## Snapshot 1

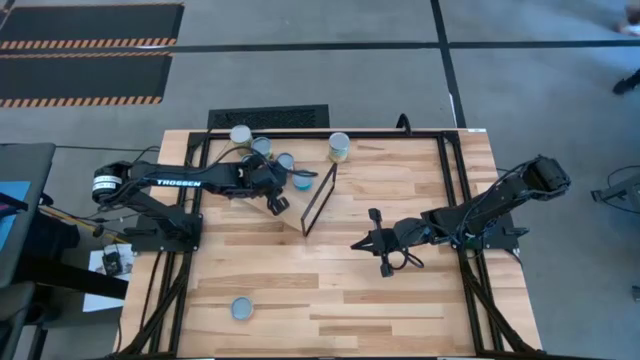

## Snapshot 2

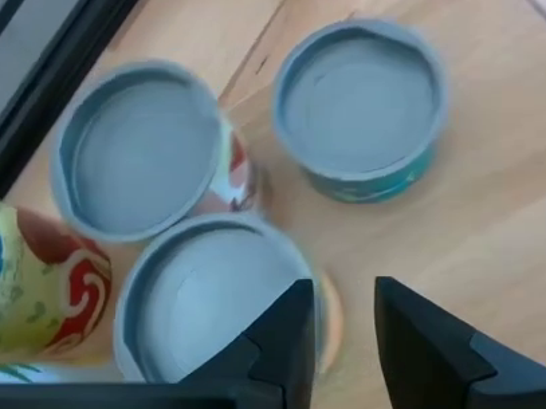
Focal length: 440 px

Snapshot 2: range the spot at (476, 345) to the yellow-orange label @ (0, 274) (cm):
14.9
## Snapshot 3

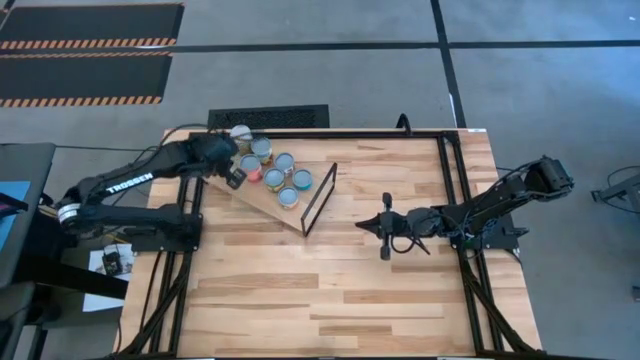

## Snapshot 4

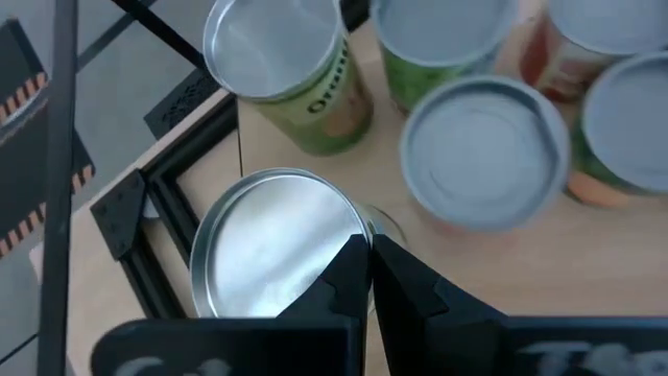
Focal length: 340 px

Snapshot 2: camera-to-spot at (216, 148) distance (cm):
14.8
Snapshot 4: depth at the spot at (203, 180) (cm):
31.7
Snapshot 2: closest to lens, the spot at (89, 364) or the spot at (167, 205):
spot at (167, 205)
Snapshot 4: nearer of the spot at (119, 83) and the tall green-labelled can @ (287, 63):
tall green-labelled can @ (287, 63)
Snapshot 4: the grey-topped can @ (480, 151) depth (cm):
14.7
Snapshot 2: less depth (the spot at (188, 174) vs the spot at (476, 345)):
spot at (476, 345)
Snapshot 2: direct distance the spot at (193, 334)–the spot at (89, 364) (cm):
9.4
